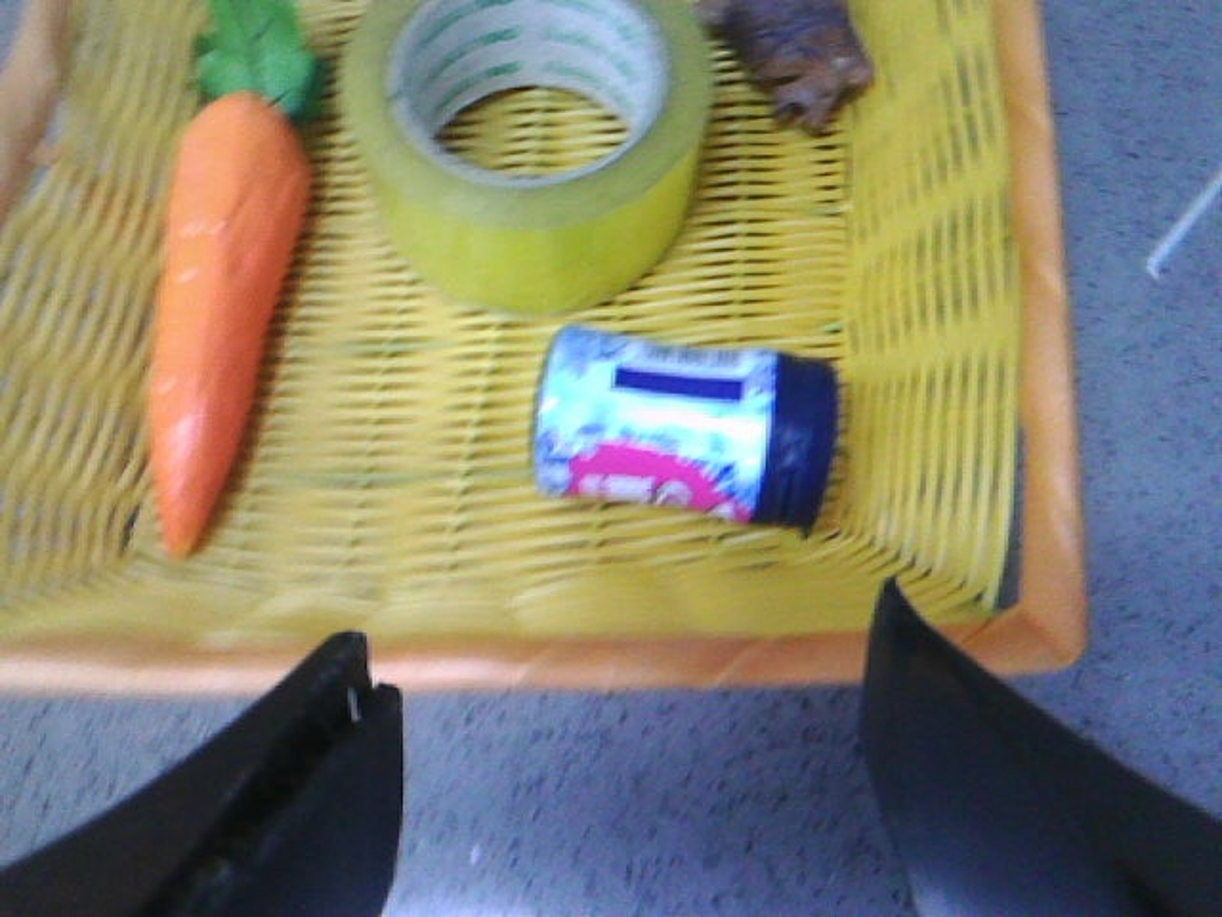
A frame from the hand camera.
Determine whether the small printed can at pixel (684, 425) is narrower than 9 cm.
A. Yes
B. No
A
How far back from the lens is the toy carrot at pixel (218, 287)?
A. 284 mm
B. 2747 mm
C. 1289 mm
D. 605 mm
A
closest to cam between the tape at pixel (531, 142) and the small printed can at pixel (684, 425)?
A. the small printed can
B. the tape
A
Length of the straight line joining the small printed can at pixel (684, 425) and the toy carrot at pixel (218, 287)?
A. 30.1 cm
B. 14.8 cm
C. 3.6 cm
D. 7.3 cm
B
